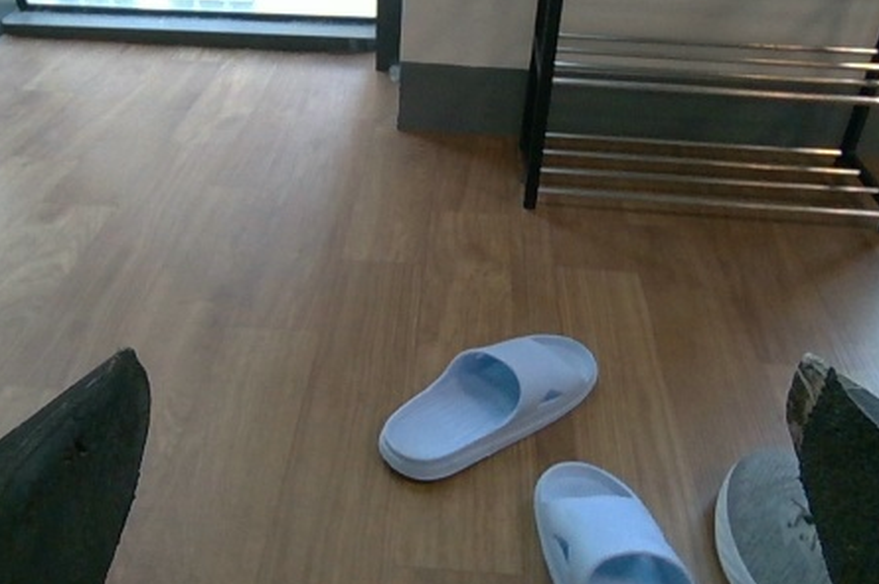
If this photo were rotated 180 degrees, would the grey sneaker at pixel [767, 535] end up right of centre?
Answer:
no
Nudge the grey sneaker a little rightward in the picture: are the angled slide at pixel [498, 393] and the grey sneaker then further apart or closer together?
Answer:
further apart
